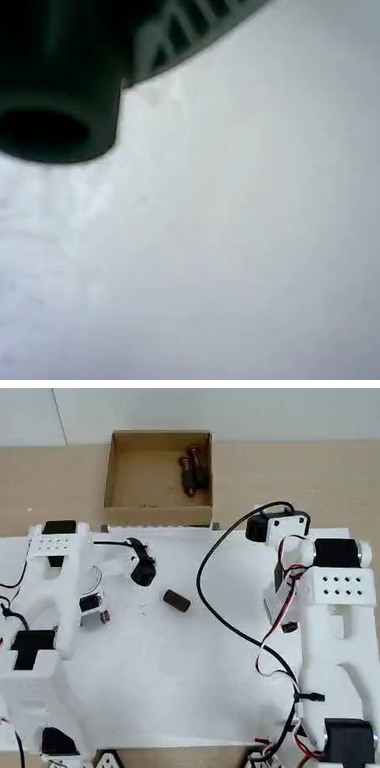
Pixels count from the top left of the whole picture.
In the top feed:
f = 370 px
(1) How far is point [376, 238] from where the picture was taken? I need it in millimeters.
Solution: 217 mm or so.
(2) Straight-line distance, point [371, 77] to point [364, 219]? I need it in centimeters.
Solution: 7.9 cm or so.
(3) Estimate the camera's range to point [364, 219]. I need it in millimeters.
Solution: Roughly 212 mm.
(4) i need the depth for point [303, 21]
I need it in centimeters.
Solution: 17.5 cm from the camera.
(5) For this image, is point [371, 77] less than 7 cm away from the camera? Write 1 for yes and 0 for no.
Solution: 0
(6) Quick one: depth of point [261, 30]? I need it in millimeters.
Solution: It's roughly 177 mm from the lens.
